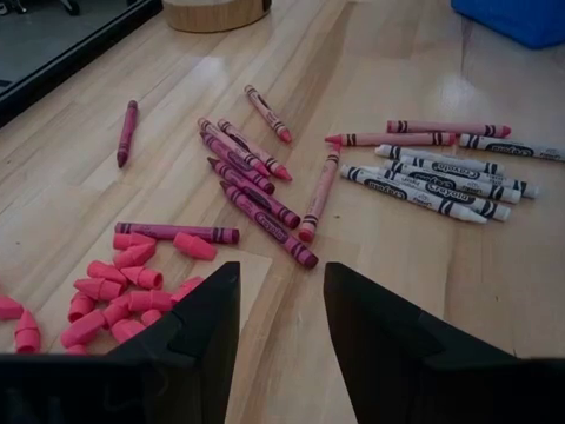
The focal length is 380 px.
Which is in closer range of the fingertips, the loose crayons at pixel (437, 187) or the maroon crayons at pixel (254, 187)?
The maroon crayons.
